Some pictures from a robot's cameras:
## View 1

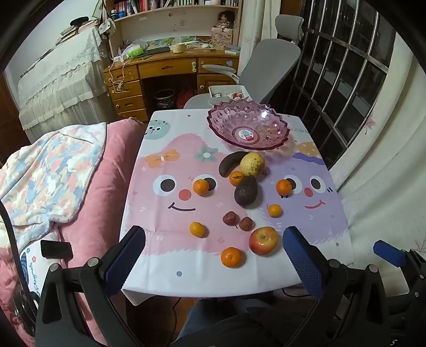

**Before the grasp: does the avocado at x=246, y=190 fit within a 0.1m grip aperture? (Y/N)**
Y

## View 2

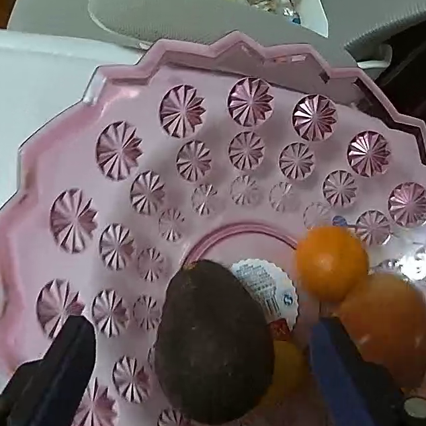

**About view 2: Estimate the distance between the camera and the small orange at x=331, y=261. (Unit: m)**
Approx. 0.218m

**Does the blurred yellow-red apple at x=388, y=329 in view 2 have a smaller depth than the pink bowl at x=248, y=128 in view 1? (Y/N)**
Y

